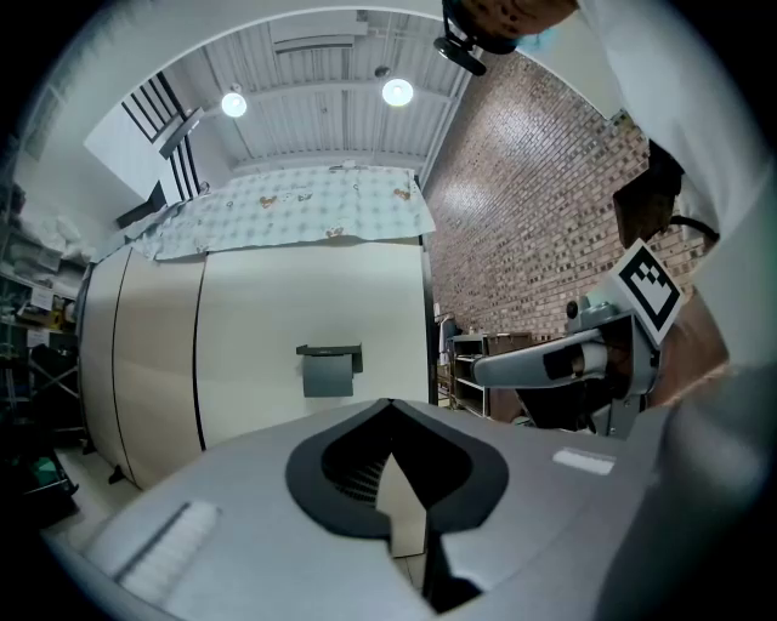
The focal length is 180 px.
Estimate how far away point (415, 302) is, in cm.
62.7
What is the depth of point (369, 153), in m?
3.916
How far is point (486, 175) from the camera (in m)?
2.164
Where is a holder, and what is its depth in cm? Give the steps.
Location: (327, 369)
Edges: (329, 347), (329, 397)
Apparent span = 397 − 347 = 50 px
Actual span ≈ 13.0 cm
Depth = focal length × actual span / apparent span = 180 × 13.0 / 50 = 46.8 cm
